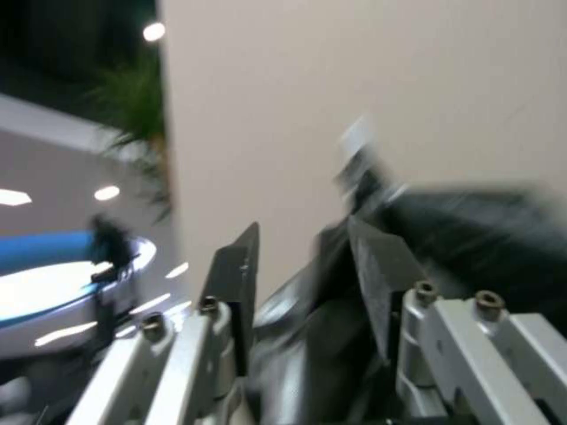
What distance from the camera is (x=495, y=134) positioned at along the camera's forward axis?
29.7 centimetres

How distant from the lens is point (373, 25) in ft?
1.359

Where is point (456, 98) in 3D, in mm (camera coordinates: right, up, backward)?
(197, 99, -327)

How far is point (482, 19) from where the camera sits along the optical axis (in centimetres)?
31.1

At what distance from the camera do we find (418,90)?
1.178ft

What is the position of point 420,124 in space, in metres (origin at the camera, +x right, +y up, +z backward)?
(0.169, 0.084, -0.356)

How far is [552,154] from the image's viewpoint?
10.38 inches

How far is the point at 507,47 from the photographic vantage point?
29.4 centimetres

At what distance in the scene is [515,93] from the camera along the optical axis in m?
0.286

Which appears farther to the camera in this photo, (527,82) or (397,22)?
(397,22)

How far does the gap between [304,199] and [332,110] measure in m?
0.120

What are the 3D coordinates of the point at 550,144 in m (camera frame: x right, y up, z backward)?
(0.248, 0.049, -0.265)

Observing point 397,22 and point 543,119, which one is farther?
point 397,22

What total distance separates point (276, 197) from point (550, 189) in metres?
0.377

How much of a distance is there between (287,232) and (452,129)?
0.287 m

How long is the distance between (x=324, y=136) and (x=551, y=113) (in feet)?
0.910

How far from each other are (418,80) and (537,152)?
0.140 metres

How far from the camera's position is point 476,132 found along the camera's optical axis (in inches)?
12.20

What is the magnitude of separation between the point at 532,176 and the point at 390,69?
0.193 meters

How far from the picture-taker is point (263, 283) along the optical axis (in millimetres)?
563
